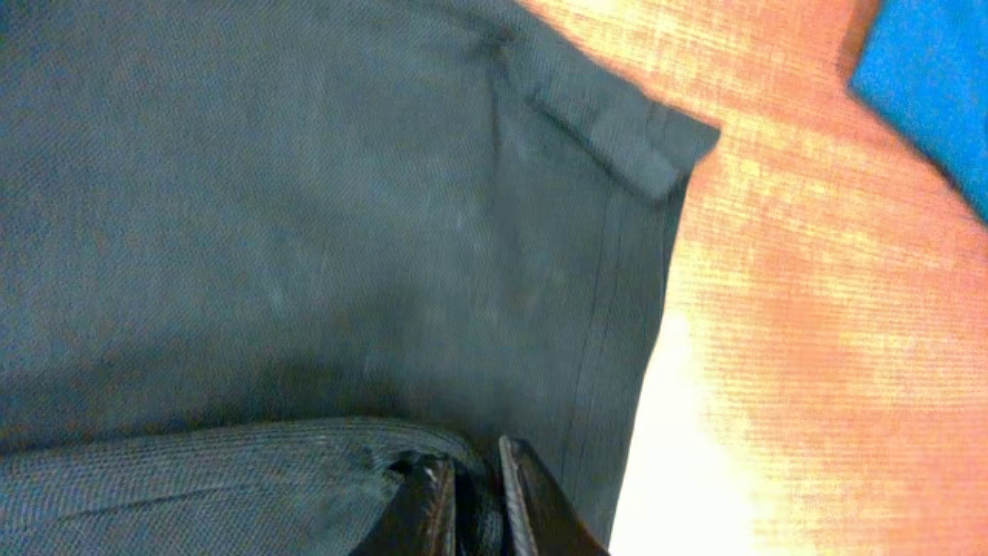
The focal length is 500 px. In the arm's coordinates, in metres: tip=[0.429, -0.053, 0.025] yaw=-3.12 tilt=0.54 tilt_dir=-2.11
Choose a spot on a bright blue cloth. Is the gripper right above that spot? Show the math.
Bright blue cloth: at (920, 76)
Spot straight below the gripper: (449, 416)
Gap right in the picture ≈ 0.153 m
Gap up in the picture ≈ 0.103 m
Picture right, in the arm's axes = (cos(yaw), sin(yaw)) = (cos(-3.12), sin(-3.12)) = (-1.000, -0.022)
Picture up, in the arm's axes = (-sin(yaw), cos(yaw)) = (0.022, -1.000)
Move = gap right * picture right + gap up * picture up = 0.153 * (-1.000, -0.022) + 0.103 * (0.022, -1.000) = (-0.151, -0.106) m
New position = tip + move = (0.429, -0.053) + (-0.151, -0.106) = (0.278, -0.159) m
Distance to move = sqrt((-0.151)^2 + (-0.106)^2) = 0.184 m
Lined up (within 0.02 m)? 0.184 >= 0.02, so no
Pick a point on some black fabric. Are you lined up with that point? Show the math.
Black fabric: at (341, 192)
Spot straight below the gripper: (449, 416)
Gap right in the picture ≈ -0.027 m
Gap up in the picture ≈ 0.055 m
Picture right, in the arm's axes = (cos(yaw), sin(yaw)) = (cos(-3.12), sin(-3.12)) = (-1.000, -0.022)
Picture up, in the arm's axes = (-sin(yaw), cos(yaw)) = (0.022, -1.000)
Move = gap right * picture right + gap up * picture up = -0.027 * (-1.000, -0.022) + 0.055 * (0.022, -1.000) = (0.028, -0.054) m
New position = tip + move = (0.429, -0.053) + (0.028, -0.054) = (0.457, -0.107) m
Distance to move = sqrt(0.028^2 + (-0.054)^2) = 0.061 m
Lined up (within 0.02 m)? 0.061 >= 0.02, so no
